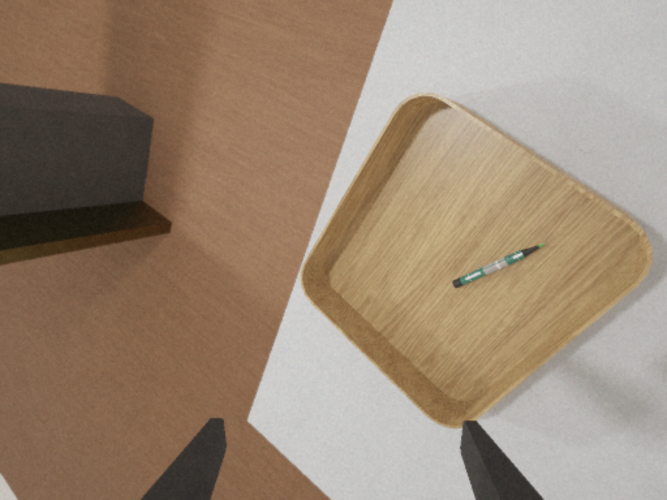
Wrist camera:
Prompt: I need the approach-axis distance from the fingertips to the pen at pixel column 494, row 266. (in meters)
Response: 0.242 m

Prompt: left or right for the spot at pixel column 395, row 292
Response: Right

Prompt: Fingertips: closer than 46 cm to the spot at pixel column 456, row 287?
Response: Yes

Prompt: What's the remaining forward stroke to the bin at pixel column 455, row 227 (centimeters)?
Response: 27.4 cm

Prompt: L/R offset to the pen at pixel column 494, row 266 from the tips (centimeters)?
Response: Right: 14.8 cm

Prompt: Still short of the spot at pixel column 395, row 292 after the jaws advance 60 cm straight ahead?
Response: No

